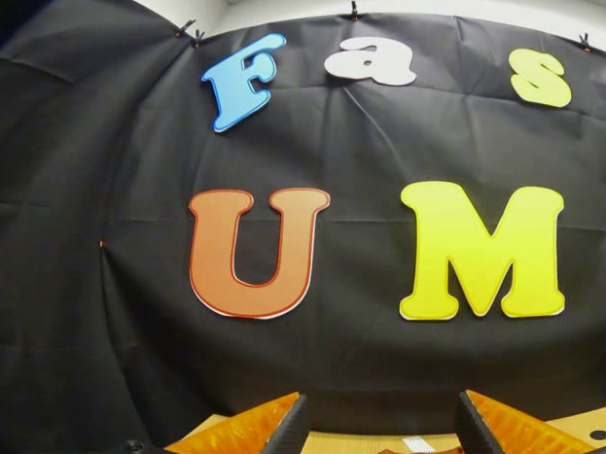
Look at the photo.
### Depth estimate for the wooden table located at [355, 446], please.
50.6 cm.

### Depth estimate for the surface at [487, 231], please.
54.7 cm.

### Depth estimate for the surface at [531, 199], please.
53.1 cm.

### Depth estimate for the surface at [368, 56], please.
72.5 cm.

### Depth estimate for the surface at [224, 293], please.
66.4 cm.

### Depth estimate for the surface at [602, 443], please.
25.5 cm.

